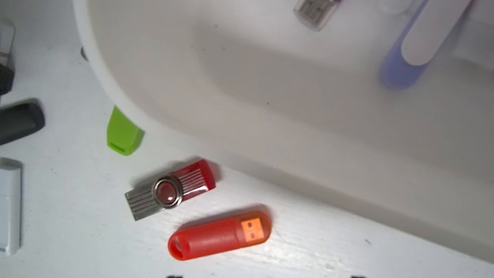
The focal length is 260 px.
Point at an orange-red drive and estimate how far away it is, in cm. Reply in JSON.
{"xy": [219, 231], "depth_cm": 14.9}
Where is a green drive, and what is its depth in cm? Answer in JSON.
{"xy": [125, 133], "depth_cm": 15.0}
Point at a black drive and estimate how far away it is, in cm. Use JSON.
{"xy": [5, 125], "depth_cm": 16.2}
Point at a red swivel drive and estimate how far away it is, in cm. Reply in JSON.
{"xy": [171, 190], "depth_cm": 14.7}
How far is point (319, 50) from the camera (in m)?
0.137
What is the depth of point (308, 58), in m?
0.138
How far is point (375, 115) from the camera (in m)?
0.138
